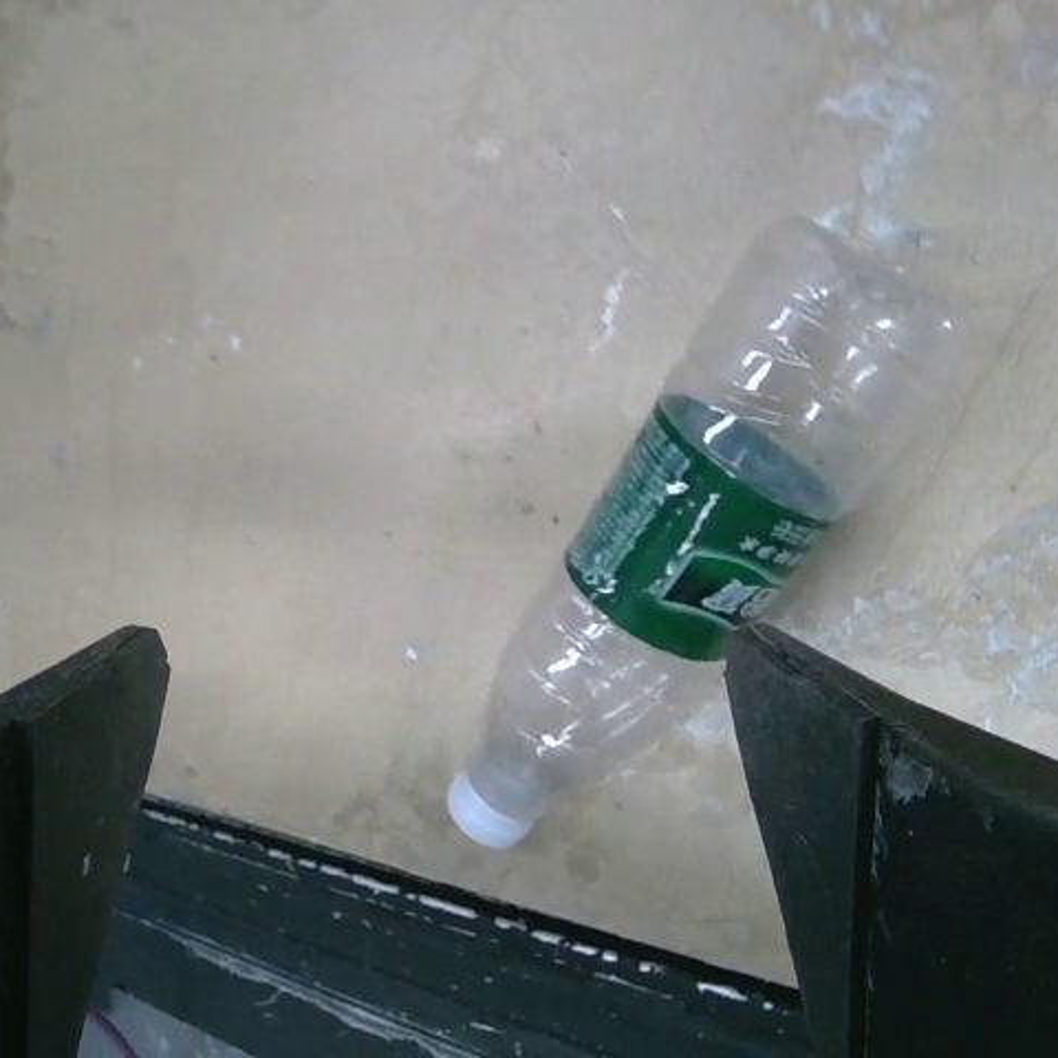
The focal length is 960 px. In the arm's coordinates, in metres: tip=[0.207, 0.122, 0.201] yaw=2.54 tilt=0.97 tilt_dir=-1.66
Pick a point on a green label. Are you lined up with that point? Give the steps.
Green label: at (686, 552)
Spot straight below the gripper: (738, 563)
Offset right in the picture ≈ -0.012 m
Offset up in the picture ≈ 0.003 m
Picture right, in the arm's axes = (cos(yaw), sin(yaw)) = (cos(2.54), sin(2.54)) = (-0.824, 0.566)
Picture up, in the arm's axes = (-sin(yaw), cos(yaw)) = (-0.566, -0.824)
Move = offset right × picture right + offset up × picture up = -0.012 × (-0.824, 0.566) + 0.003 × (-0.566, -0.824) = (0.008, -0.009) m
Target = tip + move = (0.207, 0.122) + (0.008, -0.009) = (0.215, 0.113) m
Length of the move = √(0.008² + (-0.009)²) = 0.012 m
Lined up (within 0.02 m)? 0.012 < 0.02, so yes
